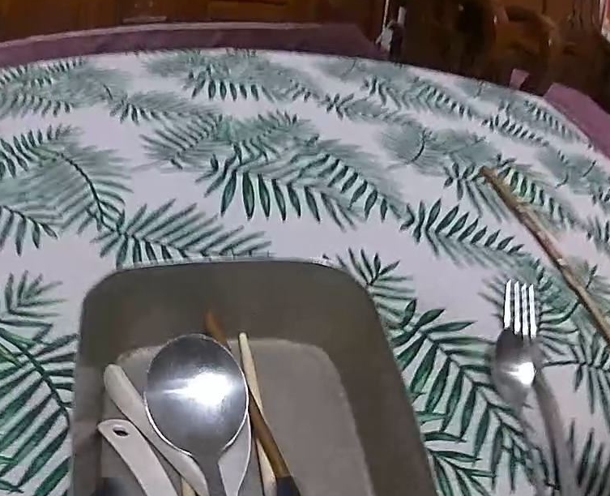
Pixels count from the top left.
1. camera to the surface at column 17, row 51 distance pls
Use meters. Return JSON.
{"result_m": 0.922}
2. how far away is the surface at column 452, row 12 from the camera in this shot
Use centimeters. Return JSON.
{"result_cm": 87.4}
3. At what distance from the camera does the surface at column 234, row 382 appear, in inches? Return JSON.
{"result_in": 7.7}
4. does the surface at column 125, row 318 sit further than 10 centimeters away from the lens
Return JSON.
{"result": true}
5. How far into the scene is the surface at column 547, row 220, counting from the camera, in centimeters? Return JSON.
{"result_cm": 42.6}
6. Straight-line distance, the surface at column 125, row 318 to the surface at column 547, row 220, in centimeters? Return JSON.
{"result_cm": 37.9}
